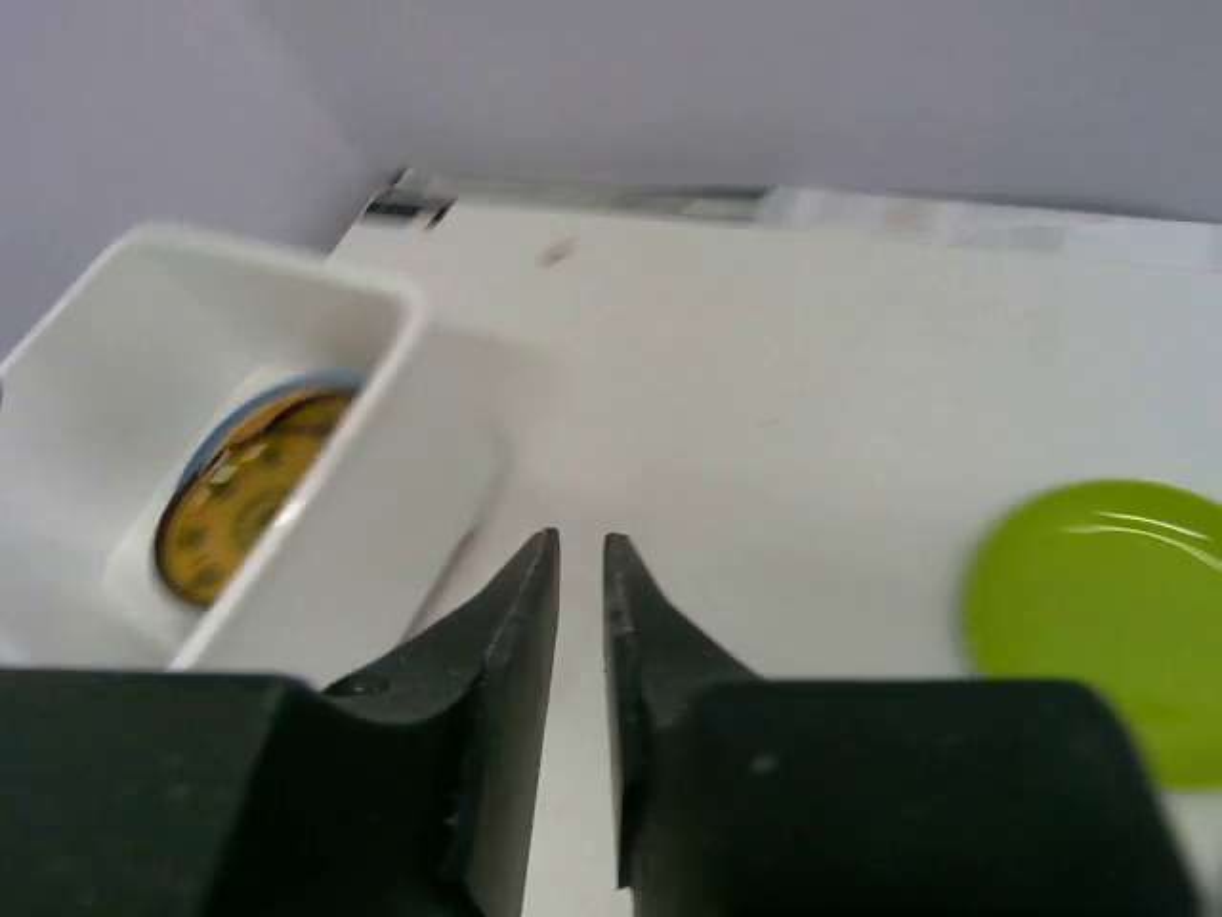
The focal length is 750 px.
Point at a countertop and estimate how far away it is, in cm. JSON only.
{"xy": [802, 383], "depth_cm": 49.2}
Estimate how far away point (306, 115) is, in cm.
75.2
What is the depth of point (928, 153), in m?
0.529
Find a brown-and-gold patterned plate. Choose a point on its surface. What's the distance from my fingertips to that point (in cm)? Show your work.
Where the fingertips would meet: at (579, 553), depth: about 14.9 cm
Brown-and-gold patterned plate: at (249, 507), depth: about 54.1 cm
Ahead = object depth - fingertip depth = 54.1 - 14.9 = 39.2 cm
Right of the fingertips: about -25.7 cm
Down from the fingertips: about 1.0 cm
Distance = sqrt(ahead^2 + right^2 + down^2) = sqrt(39.2^2 + (-25.7)^2 + 1.0^2) = 46.9 cm
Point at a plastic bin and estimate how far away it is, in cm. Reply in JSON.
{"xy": [287, 285], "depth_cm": 46.5}
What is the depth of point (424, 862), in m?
0.060
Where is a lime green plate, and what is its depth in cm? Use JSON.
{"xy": [1096, 602], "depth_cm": 37.0}
